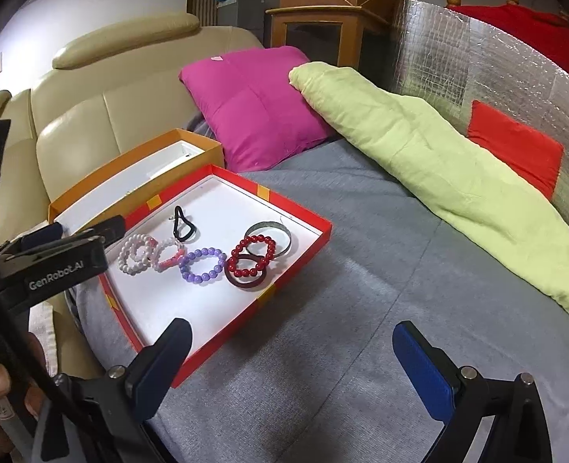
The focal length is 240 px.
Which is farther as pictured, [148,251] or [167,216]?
[167,216]

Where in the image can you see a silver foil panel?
[483, 70]

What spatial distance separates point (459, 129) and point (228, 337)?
1030 mm

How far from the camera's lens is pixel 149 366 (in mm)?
65

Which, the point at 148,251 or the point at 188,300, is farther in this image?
the point at 148,251

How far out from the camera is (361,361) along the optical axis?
0.21m

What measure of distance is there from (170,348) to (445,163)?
46.1cm

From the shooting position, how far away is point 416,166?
1.223 ft

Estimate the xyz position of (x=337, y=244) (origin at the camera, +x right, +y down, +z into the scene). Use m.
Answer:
(0.072, 0.018, 0.326)

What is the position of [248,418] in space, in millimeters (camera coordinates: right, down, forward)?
(-35, 168, 170)

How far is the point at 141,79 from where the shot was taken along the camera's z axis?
0.48m

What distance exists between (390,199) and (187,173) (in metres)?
0.37

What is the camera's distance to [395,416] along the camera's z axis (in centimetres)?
16.2

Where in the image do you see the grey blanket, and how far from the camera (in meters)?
[365, 287], 0.277 meters

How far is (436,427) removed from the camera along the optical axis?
145mm

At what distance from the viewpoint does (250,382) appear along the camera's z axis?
0.20 m

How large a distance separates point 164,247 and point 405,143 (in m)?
0.43

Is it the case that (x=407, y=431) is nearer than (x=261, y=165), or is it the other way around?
(x=407, y=431)

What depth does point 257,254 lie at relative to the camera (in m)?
0.30
